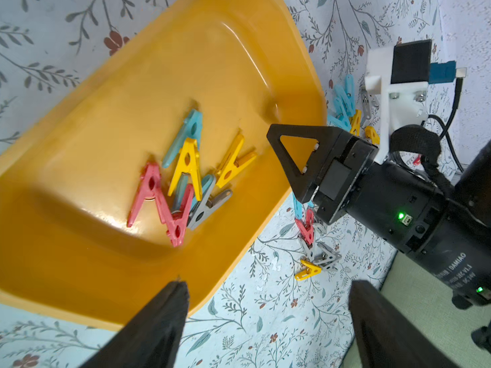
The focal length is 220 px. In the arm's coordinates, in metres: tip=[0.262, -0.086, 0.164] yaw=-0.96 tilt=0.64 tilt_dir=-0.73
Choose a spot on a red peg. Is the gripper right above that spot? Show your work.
Red peg: pixel (148, 192)
Where the gripper would land: (181, 180)
Gap right in the picture ≈ -0.028 m
Gap up in the picture ≈ -0.005 m
Picture right, in the arm's axes = (cos(yaw), sin(yaw)) = (cos(-0.96), sin(-0.96)) = (0.574, -0.819)
Picture up, in the arm's axes = (-sin(yaw), cos(yaw)) = (0.819, 0.574)
Move = gap right × picture right + gap up × picture up = -0.028 × (0.574, -0.819) + (-0.005) × (0.819, 0.574) = (-0.020, 0.020) m
Target = tip + move = (0.262, -0.086) + (-0.020, 0.020) = (0.242, -0.066) m
Distance to move = √((-0.020)² + 0.020²) = 0.028 m
Lined up (within 0.02 m)? 0.028 ≥ 0.02, so no
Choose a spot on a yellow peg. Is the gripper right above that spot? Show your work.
Yellow peg: pixel (188, 157)
Where the gripper would land: (181, 180)
Gap right in the picture ≈ 0.008 m
Gap up in the picture ≈ 0.019 m
Picture right, in the arm's axes = (cos(yaw), sin(yaw)) = (cos(-0.96), sin(-0.96)) = (0.574, -0.819)
Picture up, in the arm's axes = (-sin(yaw), cos(yaw)) = (0.819, 0.574)
Move = gap right × picture right + gap up × picture up = 0.008 × (0.574, -0.819) + 0.019 × (0.819, 0.574) = (0.020, 0.004) m
Target = tip + move = (0.262, -0.086) + (0.020, 0.004) = (0.282, -0.082) m
Distance to move = √(0.020² + 0.004²) = 0.02040 m
Lined up (within 0.02 m)? 0.02040 ≥ 0.02, so no
